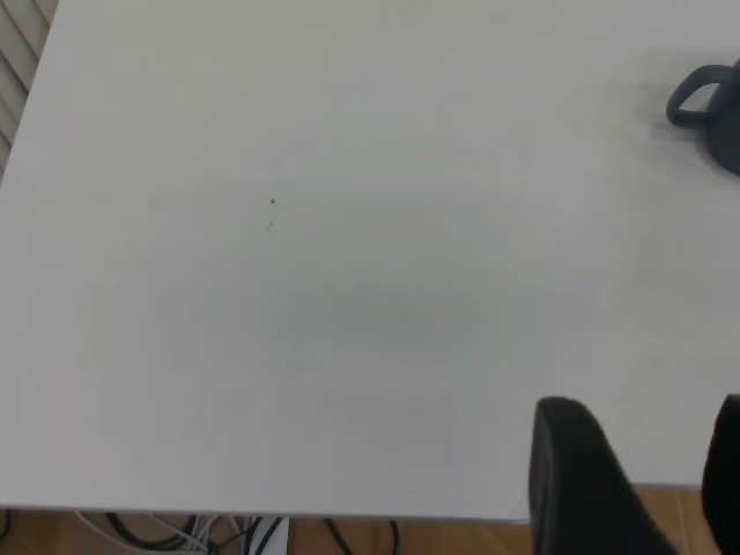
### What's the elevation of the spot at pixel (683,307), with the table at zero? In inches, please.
0.0 inches

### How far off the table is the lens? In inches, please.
18.6 inches

